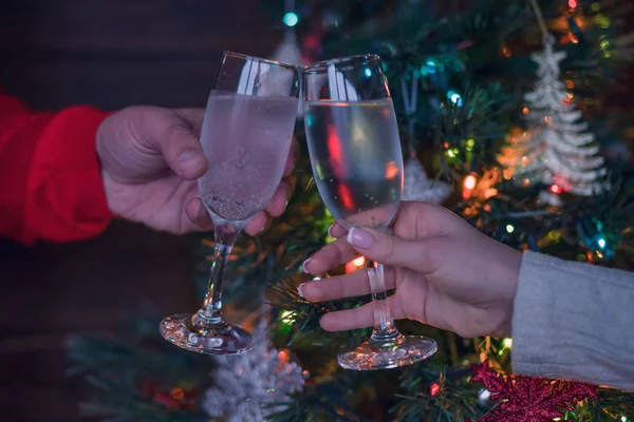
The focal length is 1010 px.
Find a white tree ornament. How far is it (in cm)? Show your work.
Location: (555, 138)
Edges: (548, 37), (559, 204)
Span in the image = √((559 − 548)² + (204 − 37)²) = 167 px
Actual span ≈ 11.1 cm
Distance from the camera = focal length × actual span / span in the image = 1010 × 11.1 / 167 = 67.1 cm
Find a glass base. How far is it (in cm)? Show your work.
Location: (388, 352)
Edges: (338, 361), (437, 345)
Span in the image = √((437 − 338)² + (361 − 345)²) = 100 px
Actual span ≈ 6.0 cm
Distance from the camera = focal length × actual span / span in the image = 1010 × 6.0 / 100 = 60.6 cm
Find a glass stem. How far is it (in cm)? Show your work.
Location: (217, 279)
Edges: (206, 328), (228, 224)
Span in the image = √((228 − 206)² + (328 − 224)²) = 106 px
Actual span ≈ 6.9 cm
Distance from the camera = focal length × actual span / span in the image = 1010 × 6.9 / 106 = 65.7 cm
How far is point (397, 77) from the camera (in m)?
0.66
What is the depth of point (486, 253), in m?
0.58
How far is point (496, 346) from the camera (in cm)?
66.1
